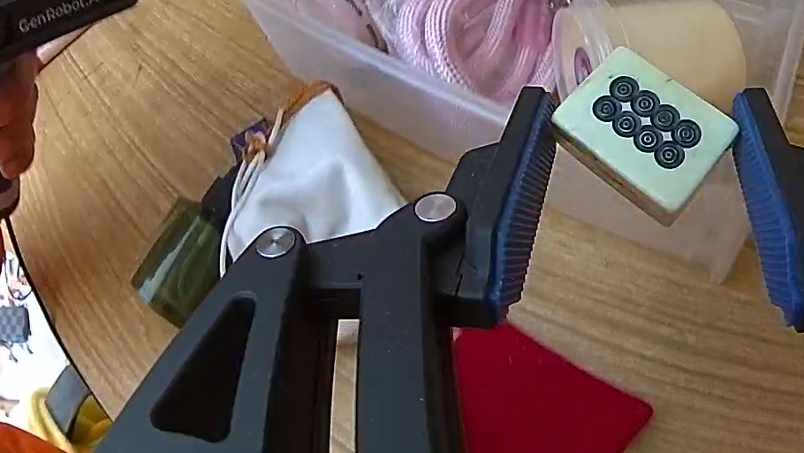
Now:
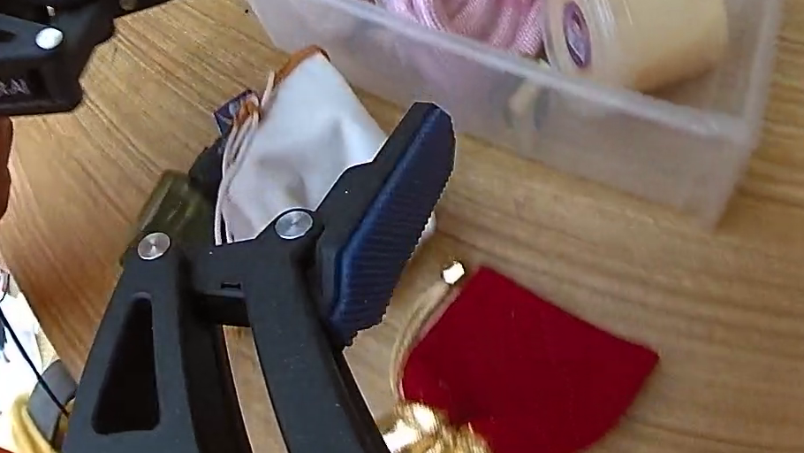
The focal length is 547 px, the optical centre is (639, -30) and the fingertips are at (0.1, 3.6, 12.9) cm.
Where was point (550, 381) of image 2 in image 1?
[541, 428]
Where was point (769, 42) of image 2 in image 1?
[785, 85]
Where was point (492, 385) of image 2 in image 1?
[483, 428]
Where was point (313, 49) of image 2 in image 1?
[324, 85]
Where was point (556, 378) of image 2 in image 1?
[547, 426]
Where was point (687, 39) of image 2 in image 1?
[700, 84]
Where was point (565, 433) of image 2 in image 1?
out of view
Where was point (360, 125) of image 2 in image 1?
[362, 169]
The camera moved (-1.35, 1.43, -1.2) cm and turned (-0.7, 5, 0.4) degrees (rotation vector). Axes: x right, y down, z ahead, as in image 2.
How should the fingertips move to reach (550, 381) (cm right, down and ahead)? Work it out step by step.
In image 1: (541, 428)
Lens distortion: too large to triangulate
Depth ≈ 14.4 cm
Right of the camera ≈ -3.0 cm
Down from the camera ≈ 13.8 cm
From the fingertips = (right, down, depth) − fingertips = (-3.0, 13.8, 14.4) − (0.1, 3.6, 12.9) = (-3.1, 10.2, 1.5) cm
Would closing now pinch that exact spot? no
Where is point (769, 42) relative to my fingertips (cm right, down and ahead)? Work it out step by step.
In image 1: (785, 85)
Lens distortion: small
Without the rotation = (785, 85) rotated by (0.7, -5, -0.4) degrees = (735, 75)
Parallax in x = 735 − 769 = -34 px
Pixels from centre = 735 − 639 = 96 px
Depth = (focal length × move right − pixels from centre × move ahead) / parallax = (547 × (-1.35) − 96 × (-1.2)) / (-34) = (-738.45 − (-115.2)) / (-34) = -623.25 / (-34) = 18.3 cm
Right of the camera ≈ 4.5 cm
Down from the camera ≈ 2.5 cm
From the fingertips = (right, down, depth) − fingertips = (4.5, 2.5, 18.3) − (0.1, 3.6, 12.9) = (4.4, -1.1, 5.4) cm
Would closing now pinch that exact spot? no
